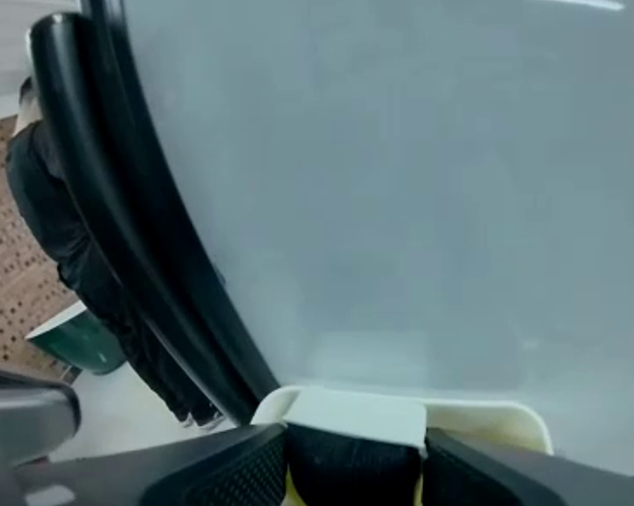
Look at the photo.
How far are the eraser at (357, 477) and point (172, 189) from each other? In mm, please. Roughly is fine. Measured in 3D, the distance from the eraser at (357, 477) to point (172, 189) is 111 millimeters.
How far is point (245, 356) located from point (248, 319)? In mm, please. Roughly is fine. The actual distance between point (245, 356) and point (248, 319) is close to 21 millimeters.
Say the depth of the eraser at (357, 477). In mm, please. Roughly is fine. The z-distance from the camera to the eraser at (357, 477) is 68 millimeters.
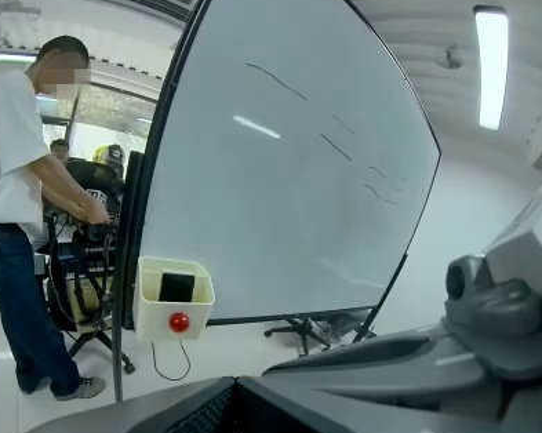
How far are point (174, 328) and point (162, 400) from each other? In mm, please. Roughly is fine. Measured in 3D, the distance from point (174, 328) to point (162, 400) is 259 millimeters.
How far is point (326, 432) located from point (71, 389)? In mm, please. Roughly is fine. The actual distance between point (326, 432) and point (71, 389) is close to 1300 millimeters.
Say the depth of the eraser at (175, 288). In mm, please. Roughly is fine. The z-distance from the camera to the eraser at (175, 288) is 293 millimeters.
